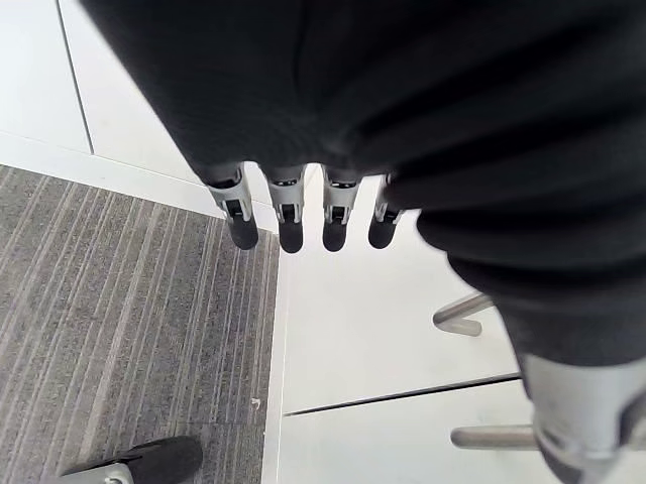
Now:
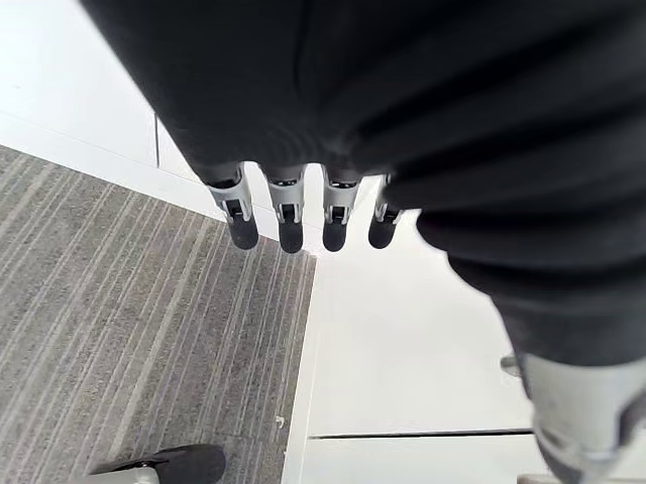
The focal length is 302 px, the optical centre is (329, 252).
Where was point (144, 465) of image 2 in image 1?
[116, 462]
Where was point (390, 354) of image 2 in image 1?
[348, 326]
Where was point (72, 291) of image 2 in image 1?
[15, 296]
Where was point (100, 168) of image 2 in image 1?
[29, 160]
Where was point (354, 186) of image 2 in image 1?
on the gripper
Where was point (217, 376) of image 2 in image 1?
[186, 367]
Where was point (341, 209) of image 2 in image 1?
on the gripper
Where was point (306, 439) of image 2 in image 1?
[281, 416]
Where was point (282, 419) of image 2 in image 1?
[258, 401]
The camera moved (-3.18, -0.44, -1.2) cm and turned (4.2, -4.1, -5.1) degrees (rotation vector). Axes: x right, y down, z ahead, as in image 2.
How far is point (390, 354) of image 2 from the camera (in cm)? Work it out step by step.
In image 1: (348, 326)
Lens distortion: small
With the camera's turn undone = (348, 326) rotated by (-4.2, 4.1, 5.1) degrees = (363, 353)
Disparity in x = 363 - 390 = -27 px
Pixels from centre = 363 - 329 = 34 px
Depth = (focal length * move right - pixels from centre * move ahead) / disparity = (302 * (-3.18) - 34 * (-1.2)) / (-27) = (-960.36 - (-40.8)) / (-27) = -919.56 / (-27) = 34.1 cm
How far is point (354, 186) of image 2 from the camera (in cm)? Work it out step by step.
In image 1: it moves with the camera, so can't triangulate
Depth by eye: about 13.8 cm
